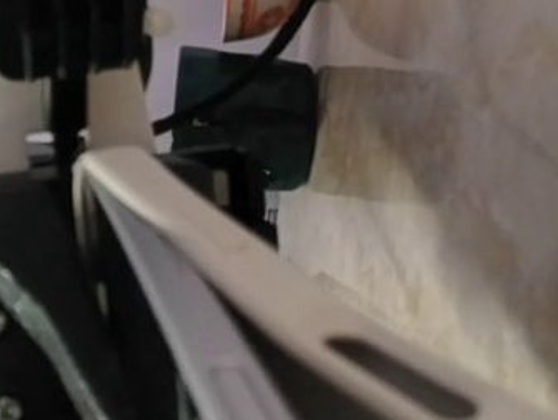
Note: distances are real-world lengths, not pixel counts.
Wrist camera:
Euclidean distance pixel x=422, y=284 to pixel x=442, y=309: 23 millimetres.
pixel x=303, y=280 depth estimate: 96 millimetres.
camera-to-pixel x=283, y=337 distance: 85 millimetres.
pixel x=442, y=309 camera range: 243 millimetres.
pixel x=495, y=300 camera depth: 203 millimetres.
depth order pixel x=30, y=377 vs pixel x=272, y=109 - farther: Pixel x=272, y=109.
camera-to-pixel x=422, y=284 distance: 266 millimetres.
straight-line distance pixel x=283, y=337 to pixel x=272, y=109: 421 millimetres.
